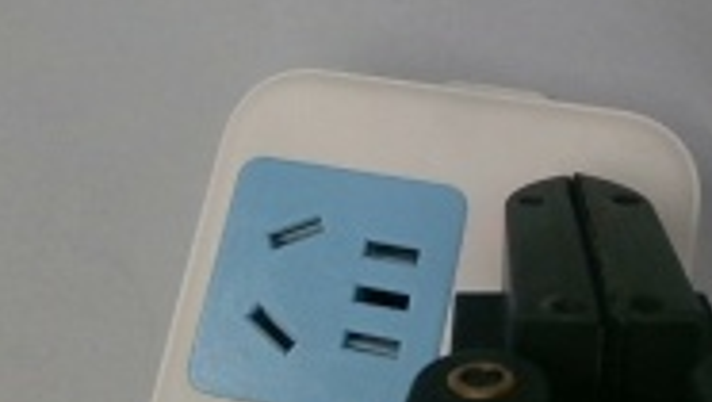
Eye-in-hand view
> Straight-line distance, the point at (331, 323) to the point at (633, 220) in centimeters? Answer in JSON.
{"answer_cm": 4.7}
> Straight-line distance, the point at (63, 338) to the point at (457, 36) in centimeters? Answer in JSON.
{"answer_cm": 9.0}
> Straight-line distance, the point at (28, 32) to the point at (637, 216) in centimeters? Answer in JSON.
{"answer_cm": 13.8}
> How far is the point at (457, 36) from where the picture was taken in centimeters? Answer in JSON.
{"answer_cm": 15.1}
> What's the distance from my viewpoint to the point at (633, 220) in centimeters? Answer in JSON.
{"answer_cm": 8.5}
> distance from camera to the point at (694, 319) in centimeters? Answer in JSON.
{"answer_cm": 6.8}
